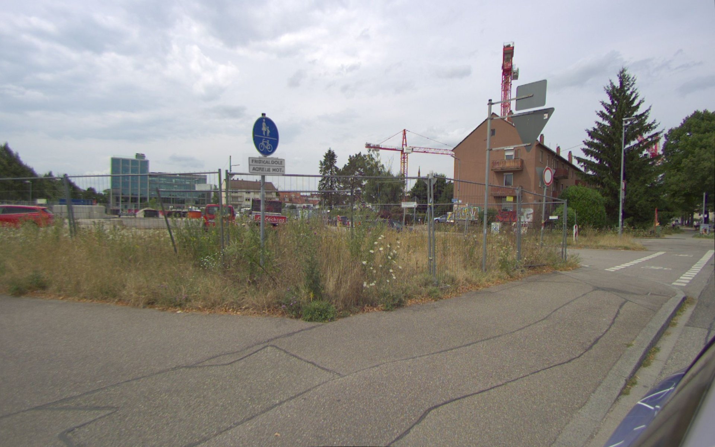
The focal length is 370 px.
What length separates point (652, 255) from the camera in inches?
624

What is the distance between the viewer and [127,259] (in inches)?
258

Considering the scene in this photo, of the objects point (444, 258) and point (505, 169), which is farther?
point (505, 169)

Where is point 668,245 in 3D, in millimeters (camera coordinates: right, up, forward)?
(17847, -1415, 20914)

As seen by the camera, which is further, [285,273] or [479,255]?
[479,255]

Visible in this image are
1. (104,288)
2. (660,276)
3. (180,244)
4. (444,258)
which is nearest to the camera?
(104,288)

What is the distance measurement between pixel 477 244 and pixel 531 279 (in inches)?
51.9

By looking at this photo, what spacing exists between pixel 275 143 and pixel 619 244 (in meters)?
21.1

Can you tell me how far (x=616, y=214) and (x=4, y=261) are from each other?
5174cm

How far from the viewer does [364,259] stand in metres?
6.06

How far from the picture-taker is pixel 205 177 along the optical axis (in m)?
6.22

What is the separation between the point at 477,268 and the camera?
752 centimetres

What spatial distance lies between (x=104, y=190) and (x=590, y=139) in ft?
169

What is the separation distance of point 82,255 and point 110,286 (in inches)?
37.7

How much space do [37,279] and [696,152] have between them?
64779 millimetres

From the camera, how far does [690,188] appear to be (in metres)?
58.2

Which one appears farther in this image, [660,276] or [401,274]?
[660,276]

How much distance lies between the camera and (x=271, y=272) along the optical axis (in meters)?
5.31

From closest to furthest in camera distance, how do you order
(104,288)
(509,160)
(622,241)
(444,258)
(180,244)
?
(104,288)
(180,244)
(444,258)
(622,241)
(509,160)

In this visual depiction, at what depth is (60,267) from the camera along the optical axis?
584 centimetres

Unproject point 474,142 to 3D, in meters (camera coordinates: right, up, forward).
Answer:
(14.54, 8.78, 44.24)

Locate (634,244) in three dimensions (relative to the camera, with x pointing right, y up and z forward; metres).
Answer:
(15.10, -1.33, 19.85)

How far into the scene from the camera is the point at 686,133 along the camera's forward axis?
5423cm
